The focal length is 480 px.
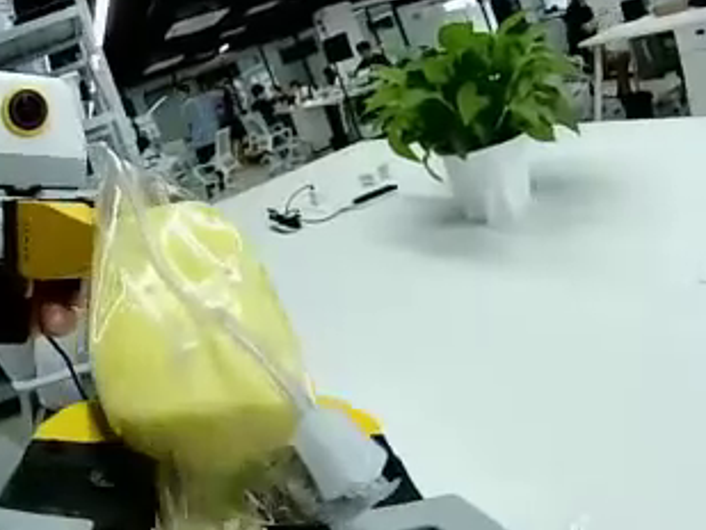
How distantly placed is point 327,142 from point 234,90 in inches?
51.42

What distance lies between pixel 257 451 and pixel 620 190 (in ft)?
2.66

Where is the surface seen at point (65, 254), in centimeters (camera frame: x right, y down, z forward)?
(-8.9, -0.1, 13.2)

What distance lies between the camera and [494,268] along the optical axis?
2.148ft

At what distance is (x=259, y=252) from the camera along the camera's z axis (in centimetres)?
104.3

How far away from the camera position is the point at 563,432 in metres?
0.36

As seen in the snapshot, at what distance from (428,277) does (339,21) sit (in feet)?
17.72

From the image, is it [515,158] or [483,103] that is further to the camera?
[515,158]

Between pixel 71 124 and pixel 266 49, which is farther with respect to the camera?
pixel 266 49

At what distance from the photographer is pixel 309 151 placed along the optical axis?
5608mm

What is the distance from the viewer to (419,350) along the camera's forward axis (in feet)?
1.76

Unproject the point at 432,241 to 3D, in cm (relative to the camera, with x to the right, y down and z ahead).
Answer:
(13.8, -3.7, 81.9)

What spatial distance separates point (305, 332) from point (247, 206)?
3.166 ft

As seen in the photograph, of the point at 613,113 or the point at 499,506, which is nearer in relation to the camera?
the point at 499,506

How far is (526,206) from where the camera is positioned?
0.80 m

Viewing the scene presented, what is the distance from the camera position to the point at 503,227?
76.4 cm

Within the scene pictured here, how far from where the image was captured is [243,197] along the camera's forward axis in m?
1.68
